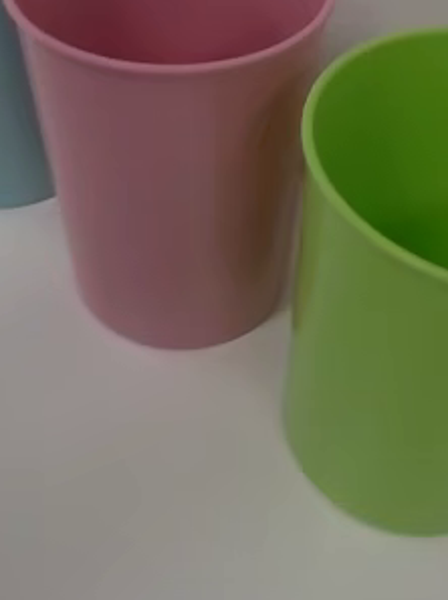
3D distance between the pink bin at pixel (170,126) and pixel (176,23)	15.0 centimetres.
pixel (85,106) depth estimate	37.6 centimetres.
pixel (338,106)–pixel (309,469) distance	20.4 centimetres.
